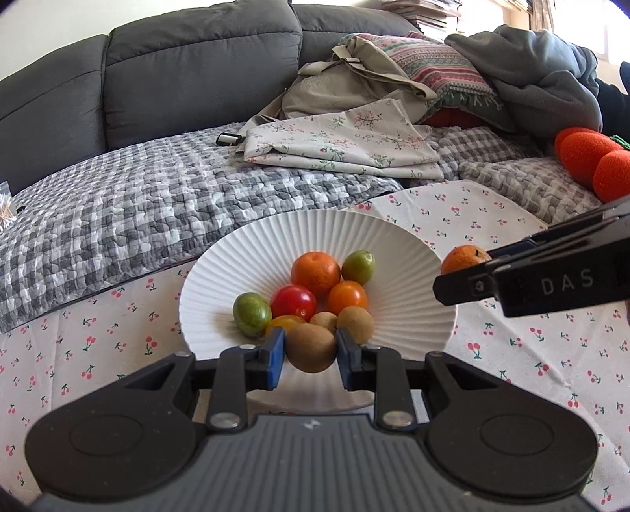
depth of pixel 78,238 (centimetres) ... 27.1
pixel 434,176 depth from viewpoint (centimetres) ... 41.3
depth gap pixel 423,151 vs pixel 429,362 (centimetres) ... 33.9
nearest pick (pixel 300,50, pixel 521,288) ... pixel 521,288
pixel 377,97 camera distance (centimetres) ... 57.3
